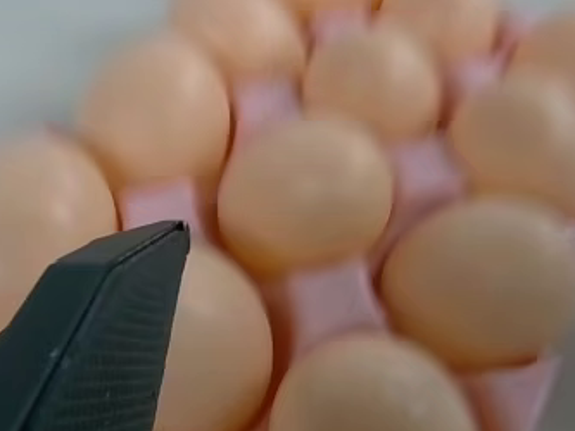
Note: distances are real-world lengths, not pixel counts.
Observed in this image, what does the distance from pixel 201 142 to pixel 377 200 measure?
1.82 inches

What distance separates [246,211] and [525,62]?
0.334 feet

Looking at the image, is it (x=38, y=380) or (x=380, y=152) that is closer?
(x=38, y=380)

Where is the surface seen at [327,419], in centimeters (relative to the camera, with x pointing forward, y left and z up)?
(11.3, -0.7, -3.4)

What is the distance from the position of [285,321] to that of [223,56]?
7.9cm

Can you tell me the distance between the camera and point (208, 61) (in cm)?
18.0

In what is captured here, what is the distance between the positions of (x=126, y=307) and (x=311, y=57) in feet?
0.423

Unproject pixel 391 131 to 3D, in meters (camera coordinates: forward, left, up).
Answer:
(0.173, -0.027, 0.022)

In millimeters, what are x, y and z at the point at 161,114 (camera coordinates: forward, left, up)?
(166, 30, 24)

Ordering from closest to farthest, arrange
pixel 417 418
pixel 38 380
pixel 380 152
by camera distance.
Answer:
pixel 38 380, pixel 417 418, pixel 380 152

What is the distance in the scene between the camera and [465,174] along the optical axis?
0.536 ft

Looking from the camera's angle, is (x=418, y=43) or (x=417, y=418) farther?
(x=418, y=43)

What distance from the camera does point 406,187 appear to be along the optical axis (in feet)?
0.530

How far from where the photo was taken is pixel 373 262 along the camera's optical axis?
15.0cm

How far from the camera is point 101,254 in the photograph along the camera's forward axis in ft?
0.274

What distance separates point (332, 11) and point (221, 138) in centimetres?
6.6

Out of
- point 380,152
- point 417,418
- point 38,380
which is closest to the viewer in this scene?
point 38,380

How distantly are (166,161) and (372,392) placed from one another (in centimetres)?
7.9

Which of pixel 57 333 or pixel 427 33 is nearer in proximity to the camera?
pixel 57 333

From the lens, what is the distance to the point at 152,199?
162 mm

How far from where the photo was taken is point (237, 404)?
0.125 metres

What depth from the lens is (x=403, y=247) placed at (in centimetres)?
14.7

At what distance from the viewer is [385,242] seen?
0.501 feet
